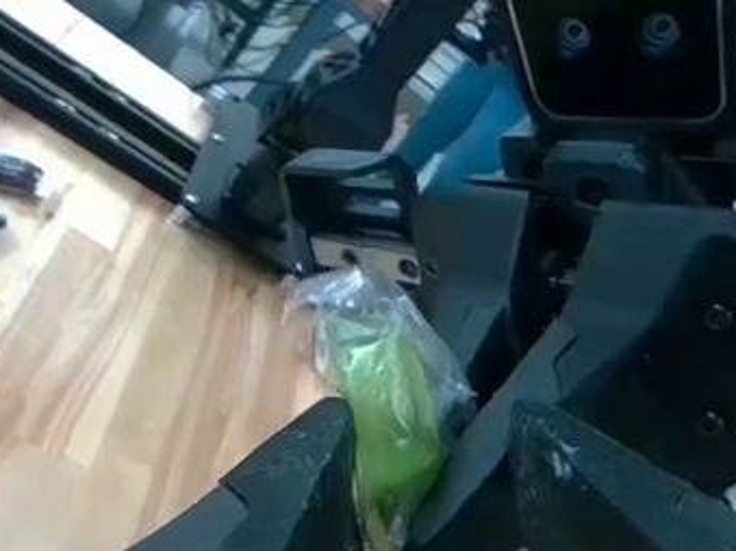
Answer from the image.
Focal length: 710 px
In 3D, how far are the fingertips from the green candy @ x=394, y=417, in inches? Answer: Something like 0.3 in.
